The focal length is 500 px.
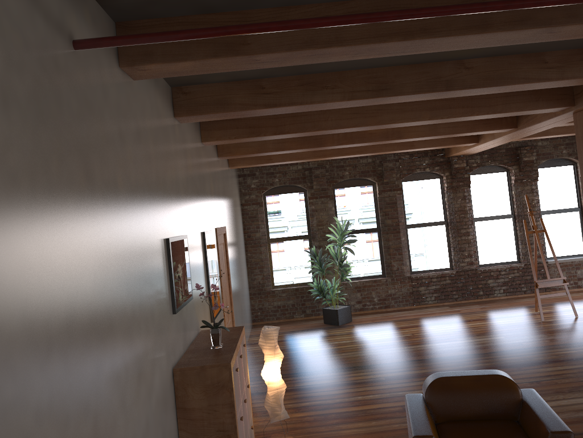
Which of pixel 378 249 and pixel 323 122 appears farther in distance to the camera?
pixel 378 249

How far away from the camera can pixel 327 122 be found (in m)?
5.88

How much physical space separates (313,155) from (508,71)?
183 inches

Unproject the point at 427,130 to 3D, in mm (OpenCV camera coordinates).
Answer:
(1994, -946, 7376)

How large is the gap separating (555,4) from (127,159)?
7.68 feet

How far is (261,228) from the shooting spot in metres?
10.7

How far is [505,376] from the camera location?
4.05 metres

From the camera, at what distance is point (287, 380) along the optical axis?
673 centimetres

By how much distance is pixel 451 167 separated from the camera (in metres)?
10.7

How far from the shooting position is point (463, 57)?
4.39 m

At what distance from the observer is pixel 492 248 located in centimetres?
1087

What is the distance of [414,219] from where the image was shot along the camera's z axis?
10890mm

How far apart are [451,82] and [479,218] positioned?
712 centimetres

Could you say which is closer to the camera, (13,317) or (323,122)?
(13,317)

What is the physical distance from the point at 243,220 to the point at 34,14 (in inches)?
347

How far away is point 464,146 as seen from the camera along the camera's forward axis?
959 cm

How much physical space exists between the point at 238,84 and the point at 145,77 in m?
1.34

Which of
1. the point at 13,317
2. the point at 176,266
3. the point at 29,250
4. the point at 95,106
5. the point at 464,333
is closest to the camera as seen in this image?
the point at 13,317

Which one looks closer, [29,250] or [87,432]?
[29,250]

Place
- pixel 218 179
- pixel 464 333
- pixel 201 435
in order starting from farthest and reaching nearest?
pixel 464 333
pixel 218 179
pixel 201 435

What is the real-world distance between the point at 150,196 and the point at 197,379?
1.29 meters

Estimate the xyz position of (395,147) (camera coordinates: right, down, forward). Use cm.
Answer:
(182, -83, 884)

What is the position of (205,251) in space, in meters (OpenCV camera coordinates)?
(-0.91, 0.59, 5.30)
